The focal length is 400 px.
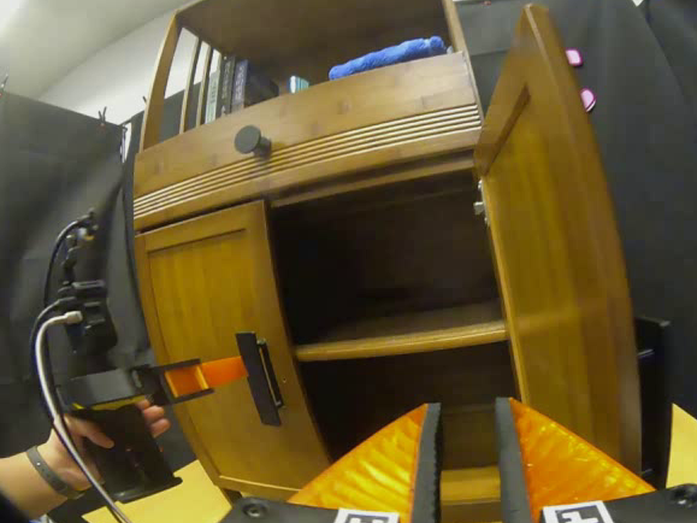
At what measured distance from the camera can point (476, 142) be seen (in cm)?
39.8

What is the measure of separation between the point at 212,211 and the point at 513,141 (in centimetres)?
45.1

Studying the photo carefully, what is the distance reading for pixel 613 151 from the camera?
0.789 metres

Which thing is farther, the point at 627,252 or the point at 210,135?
the point at 627,252

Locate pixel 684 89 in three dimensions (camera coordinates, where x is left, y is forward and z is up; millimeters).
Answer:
(-898, 662, 554)

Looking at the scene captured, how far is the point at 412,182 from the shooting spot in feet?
1.547

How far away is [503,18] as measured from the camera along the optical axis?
0.904 m

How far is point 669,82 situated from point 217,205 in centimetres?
117.0

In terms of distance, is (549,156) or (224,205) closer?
(549,156)

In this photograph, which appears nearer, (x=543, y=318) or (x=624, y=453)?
(x=624, y=453)

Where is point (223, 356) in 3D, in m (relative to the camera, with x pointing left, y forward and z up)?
(0.193, 0.541, -0.157)

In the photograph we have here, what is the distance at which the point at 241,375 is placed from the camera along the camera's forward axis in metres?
0.481

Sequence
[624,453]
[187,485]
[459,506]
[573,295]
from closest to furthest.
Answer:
[624,453] → [573,295] → [459,506] → [187,485]

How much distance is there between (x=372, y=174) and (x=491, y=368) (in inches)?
21.48

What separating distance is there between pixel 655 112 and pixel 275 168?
98.1 cm

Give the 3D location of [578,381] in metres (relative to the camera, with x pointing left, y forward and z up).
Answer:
(-0.125, 0.180, -0.081)

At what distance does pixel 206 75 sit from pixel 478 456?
1.098m

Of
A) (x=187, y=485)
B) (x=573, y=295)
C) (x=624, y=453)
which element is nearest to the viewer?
(x=624, y=453)

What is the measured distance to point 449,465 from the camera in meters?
0.535

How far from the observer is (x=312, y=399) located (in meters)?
0.518

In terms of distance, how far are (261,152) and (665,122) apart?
1000mm

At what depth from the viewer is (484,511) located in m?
0.417

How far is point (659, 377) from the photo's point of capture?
14.9cm
